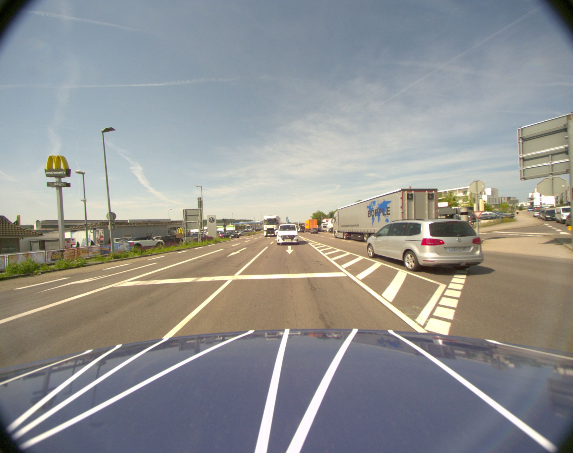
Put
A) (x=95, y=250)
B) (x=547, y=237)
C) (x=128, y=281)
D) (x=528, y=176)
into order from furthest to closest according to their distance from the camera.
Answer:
(x=95, y=250) → (x=547, y=237) → (x=528, y=176) → (x=128, y=281)

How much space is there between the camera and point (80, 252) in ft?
56.2

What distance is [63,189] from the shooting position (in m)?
29.4

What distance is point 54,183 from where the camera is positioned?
94.7ft

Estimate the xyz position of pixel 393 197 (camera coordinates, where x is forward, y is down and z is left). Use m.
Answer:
(14.16, -2.22, -7.45)

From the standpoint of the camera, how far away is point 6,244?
17237 millimetres

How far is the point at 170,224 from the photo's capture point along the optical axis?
125 feet

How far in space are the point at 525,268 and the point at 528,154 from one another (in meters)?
7.02

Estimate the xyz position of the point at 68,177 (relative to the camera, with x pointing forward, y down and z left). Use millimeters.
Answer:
(29205, -7442, 31821)

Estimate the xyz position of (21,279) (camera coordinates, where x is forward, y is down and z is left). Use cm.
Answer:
(914, 231, 1211)

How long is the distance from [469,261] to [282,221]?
200 feet

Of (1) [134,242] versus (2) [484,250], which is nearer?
(2) [484,250]

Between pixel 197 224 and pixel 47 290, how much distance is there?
1744cm

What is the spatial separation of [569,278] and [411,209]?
7111 mm

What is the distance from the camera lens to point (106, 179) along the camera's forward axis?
44.4 feet

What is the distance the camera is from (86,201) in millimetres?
18527

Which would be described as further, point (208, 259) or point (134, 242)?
point (134, 242)

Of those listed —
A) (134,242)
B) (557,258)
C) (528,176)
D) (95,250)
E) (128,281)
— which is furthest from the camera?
(134,242)

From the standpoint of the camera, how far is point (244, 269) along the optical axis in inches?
324

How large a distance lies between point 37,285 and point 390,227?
18.7 meters

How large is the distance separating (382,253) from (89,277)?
41.1ft

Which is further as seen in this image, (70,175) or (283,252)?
(70,175)

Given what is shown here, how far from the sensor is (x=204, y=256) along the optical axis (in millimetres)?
13466
